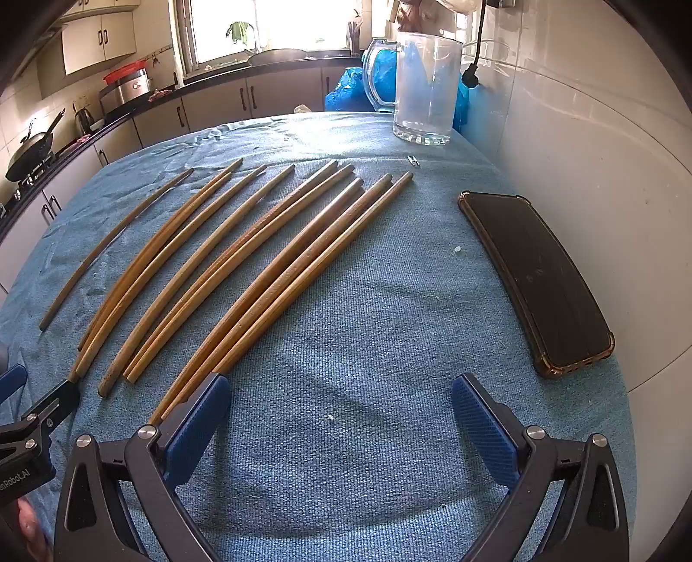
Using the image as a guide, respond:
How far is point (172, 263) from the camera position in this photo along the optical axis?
0.527ft

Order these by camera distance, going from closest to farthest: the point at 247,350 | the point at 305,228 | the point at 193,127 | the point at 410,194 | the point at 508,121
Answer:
the point at 247,350 < the point at 305,228 < the point at 410,194 < the point at 508,121 < the point at 193,127

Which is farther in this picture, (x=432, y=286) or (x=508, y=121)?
(x=508, y=121)

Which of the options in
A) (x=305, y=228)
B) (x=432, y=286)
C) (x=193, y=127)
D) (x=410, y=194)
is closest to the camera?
(x=432, y=286)

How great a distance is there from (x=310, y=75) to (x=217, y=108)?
49.7 centimetres

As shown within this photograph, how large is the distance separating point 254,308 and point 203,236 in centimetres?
8.9

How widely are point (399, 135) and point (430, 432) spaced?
0.33 metres

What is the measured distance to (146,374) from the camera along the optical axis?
0.370 ft

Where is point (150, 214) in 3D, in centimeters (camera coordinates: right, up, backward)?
(-18.7, 8.2, -20.2)

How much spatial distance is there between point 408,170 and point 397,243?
0.366 ft

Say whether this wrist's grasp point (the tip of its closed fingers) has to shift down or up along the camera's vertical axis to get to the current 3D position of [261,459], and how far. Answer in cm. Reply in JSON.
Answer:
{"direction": "down", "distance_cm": 3.1}

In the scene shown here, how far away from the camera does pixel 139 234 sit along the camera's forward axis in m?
0.18

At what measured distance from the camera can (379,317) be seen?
0.444 ft

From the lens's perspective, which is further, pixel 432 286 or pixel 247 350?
pixel 432 286

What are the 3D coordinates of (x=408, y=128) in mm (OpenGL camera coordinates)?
(86, 218, -282)

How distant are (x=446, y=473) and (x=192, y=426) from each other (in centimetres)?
10.2

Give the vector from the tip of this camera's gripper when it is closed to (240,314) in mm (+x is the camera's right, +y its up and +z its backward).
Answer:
(-54, 28, -4)

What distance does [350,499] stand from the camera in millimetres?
84

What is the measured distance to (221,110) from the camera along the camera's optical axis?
3.284 feet

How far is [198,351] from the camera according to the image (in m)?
0.12

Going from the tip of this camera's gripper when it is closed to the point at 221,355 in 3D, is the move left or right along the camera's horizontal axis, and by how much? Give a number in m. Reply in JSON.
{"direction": "left", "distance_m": 0.059}

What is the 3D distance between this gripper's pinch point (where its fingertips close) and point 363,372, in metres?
0.01

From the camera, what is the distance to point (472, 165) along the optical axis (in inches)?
9.82

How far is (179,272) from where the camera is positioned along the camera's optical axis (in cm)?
14.8

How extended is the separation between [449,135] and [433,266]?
24.6 centimetres

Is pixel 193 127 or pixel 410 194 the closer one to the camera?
pixel 410 194

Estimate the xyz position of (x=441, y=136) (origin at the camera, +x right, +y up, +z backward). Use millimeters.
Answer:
(129, 209, -278)
